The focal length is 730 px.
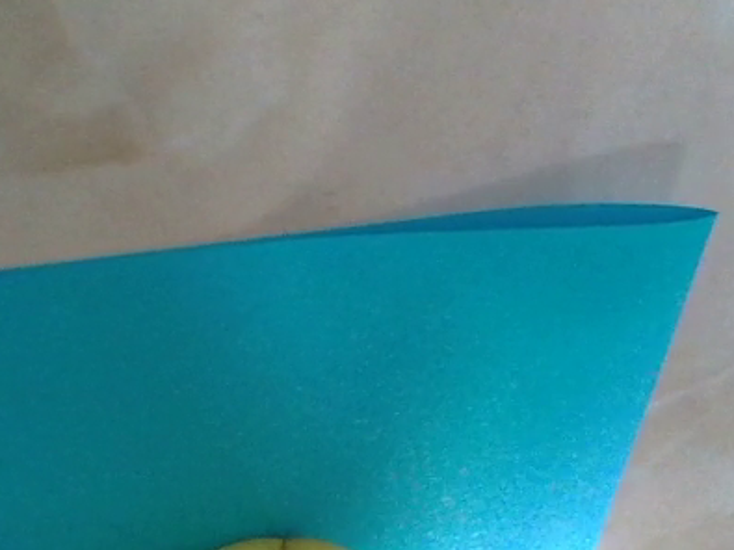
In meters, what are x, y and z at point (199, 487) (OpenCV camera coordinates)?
(-0.019, 0.024, 0.079)

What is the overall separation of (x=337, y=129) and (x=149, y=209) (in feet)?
0.063

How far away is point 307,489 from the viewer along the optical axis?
0.087 meters

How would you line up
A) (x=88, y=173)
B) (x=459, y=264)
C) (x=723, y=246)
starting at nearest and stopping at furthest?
1. (x=88, y=173)
2. (x=459, y=264)
3. (x=723, y=246)

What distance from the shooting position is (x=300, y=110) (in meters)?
0.068

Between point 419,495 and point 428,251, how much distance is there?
0.036 m

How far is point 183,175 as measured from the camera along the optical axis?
0.211 feet

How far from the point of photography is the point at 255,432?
79mm

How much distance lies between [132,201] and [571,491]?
8.1cm

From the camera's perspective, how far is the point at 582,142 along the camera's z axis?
86mm

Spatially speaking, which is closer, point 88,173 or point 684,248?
point 88,173

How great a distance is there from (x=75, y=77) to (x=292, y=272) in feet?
0.089

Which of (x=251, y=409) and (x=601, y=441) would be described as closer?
(x=251, y=409)

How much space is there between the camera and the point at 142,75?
0.059m

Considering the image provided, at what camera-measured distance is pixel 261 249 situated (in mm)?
70

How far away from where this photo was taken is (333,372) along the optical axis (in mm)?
80

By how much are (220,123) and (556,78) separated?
0.122 feet

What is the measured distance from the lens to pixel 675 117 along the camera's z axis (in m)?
0.092

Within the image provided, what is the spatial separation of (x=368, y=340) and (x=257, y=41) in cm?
3.4

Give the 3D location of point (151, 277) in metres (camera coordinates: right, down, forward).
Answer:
(-0.020, 0.000, 0.066)

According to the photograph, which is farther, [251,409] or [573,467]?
[573,467]

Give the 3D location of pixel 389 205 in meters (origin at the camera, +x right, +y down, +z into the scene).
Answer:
(0.002, -0.007, 0.077)

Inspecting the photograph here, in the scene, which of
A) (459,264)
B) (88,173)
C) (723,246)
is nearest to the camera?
(88,173)
